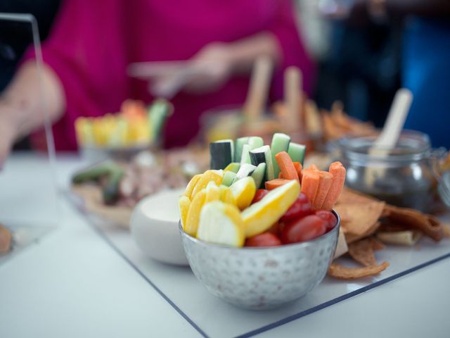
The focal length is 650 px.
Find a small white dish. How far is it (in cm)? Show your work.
Location: (159, 227)
Edge pixels: (153, 194), (166, 263)
Apparent span = √((166 - 153)² + (263 - 194)²) = 70 px
Actual span ≈ 6.3 cm
Distance from the camera = focal length · actual span / apparent span = 650 · 6.3 / 70 = 58.5 cm
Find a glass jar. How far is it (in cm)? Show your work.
Location: (394, 170)
Edge pixels: (339, 155), (436, 182)
Apparent span = √((436 - 339)² + (182 - 155)²) = 101 px
Actual span ≈ 10.3 cm
Distance from the camera = focal length · actual span / apparent span = 650 · 10.3 / 101 = 66.3 cm
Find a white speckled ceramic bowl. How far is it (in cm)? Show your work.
Location: (261, 269)
Edge pixels: (193, 272), (328, 266)
Apparent span = √((328 - 193)² + (272 - 266)²) = 135 px
Actual span ≈ 10.0 cm
Distance from the camera = focal length · actual span / apparent span = 650 · 10.0 / 135 = 48.1 cm
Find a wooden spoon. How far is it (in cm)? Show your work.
Location: (389, 133)
Edge pixels: (366, 186), (408, 89)
Apparent span = √((408 - 366)² + (186 - 89)²) = 106 px
Actual span ≈ 11.3 cm
Distance from the camera = focal length · actual span / apparent span = 650 · 11.3 / 106 = 69.3 cm
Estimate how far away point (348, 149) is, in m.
0.679
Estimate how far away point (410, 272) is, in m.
0.567
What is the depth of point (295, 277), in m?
0.479
